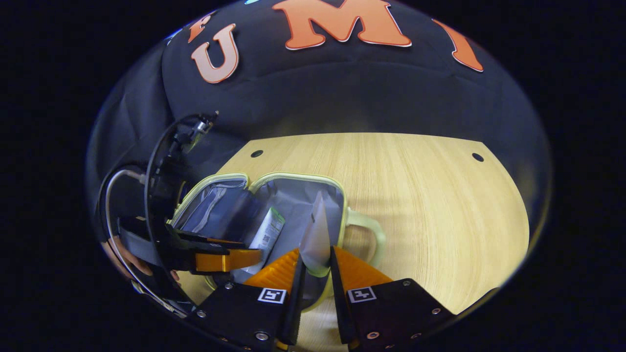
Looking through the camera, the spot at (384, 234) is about 26.2 cm away.
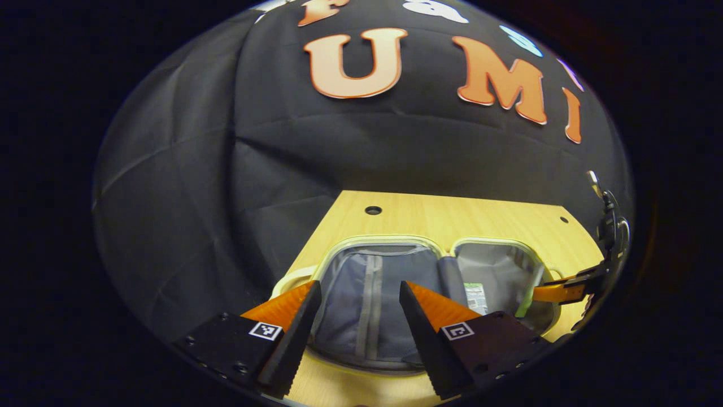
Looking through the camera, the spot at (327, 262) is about 33.5 cm away.
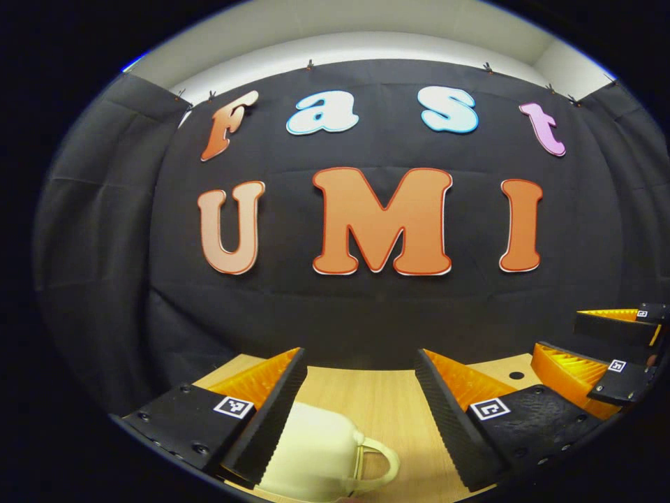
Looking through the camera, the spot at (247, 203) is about 65.5 cm away.
